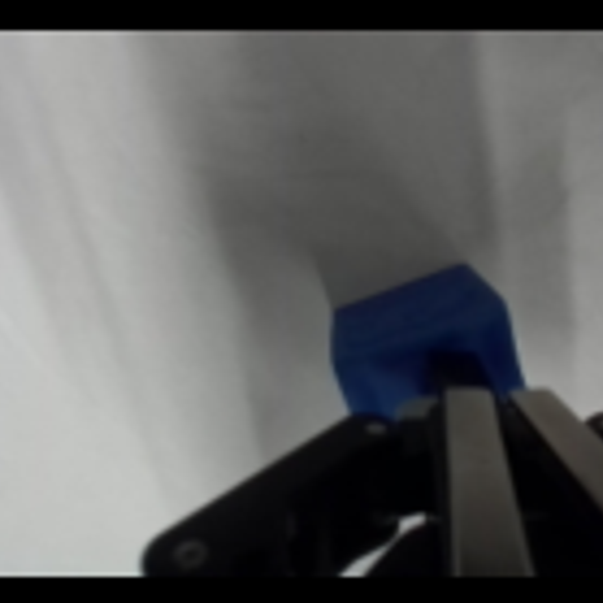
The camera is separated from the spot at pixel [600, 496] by 0.08 m.
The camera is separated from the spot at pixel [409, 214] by 0.19 m.
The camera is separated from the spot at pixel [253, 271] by 0.20 m.
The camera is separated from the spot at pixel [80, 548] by 0.24 m.
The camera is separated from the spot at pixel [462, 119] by 0.18 m.
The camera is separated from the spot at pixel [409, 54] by 0.18 m.
